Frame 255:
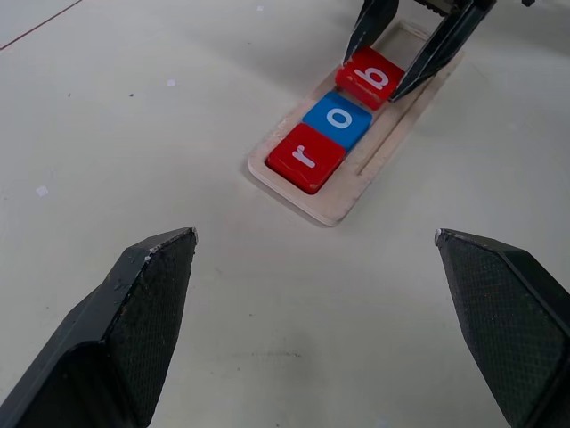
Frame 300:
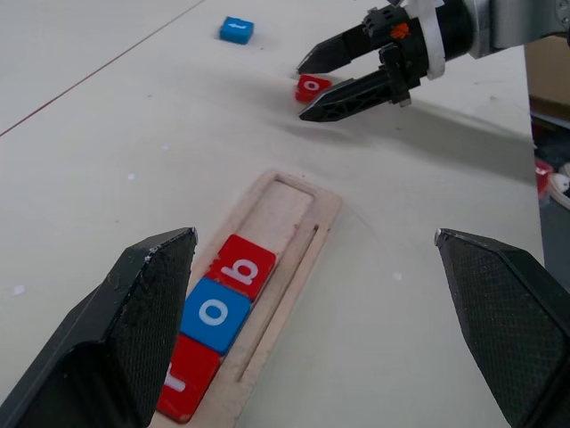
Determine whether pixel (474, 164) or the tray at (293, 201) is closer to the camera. The tray at (293, 201).
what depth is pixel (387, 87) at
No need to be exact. 10 inches.
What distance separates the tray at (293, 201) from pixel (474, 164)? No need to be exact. 7 inches.
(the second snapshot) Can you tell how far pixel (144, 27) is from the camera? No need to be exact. 14 inches.
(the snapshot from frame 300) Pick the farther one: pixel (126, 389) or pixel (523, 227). Pixel (523, 227).
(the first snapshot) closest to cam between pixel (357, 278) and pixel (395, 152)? Pixel (357, 278).
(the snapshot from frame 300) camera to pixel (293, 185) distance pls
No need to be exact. 10 inches.
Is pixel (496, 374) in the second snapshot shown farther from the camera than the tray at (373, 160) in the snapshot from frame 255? No.
